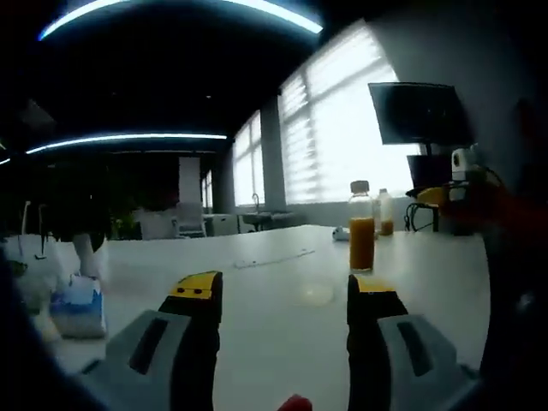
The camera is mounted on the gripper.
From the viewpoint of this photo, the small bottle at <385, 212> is 0.72 meters away.
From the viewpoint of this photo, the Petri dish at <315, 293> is 0.31 meters away.
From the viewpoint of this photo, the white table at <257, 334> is 0.19 meters away.
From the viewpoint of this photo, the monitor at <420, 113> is 0.67 meters away.
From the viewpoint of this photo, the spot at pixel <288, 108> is 2.32 meters away.
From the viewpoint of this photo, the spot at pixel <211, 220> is 2.92 meters away.
